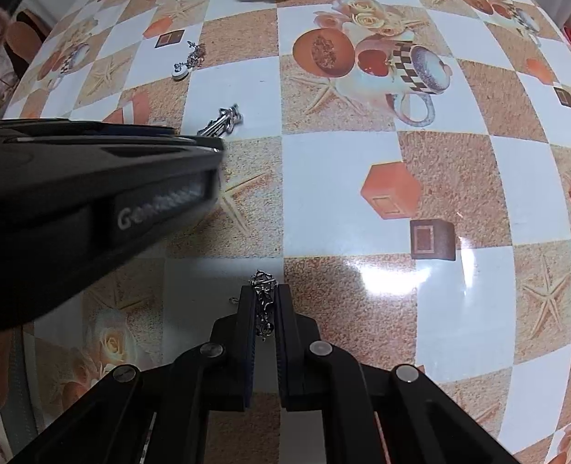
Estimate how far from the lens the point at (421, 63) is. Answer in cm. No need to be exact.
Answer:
I'd say 15 centimetres.
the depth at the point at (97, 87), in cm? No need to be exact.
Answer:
Approximately 19 centimetres.
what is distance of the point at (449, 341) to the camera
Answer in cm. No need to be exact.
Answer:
It's 11 centimetres away.
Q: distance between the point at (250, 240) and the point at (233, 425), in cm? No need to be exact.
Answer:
Somewhere around 10 centimetres.
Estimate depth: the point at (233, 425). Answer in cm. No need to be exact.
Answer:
Approximately 12 centimetres.
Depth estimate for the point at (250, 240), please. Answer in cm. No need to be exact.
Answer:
14 centimetres, roughly.
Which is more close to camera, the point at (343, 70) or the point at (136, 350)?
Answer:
The point at (136, 350), I think.
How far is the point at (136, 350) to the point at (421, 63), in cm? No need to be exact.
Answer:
It comes to 25 centimetres.
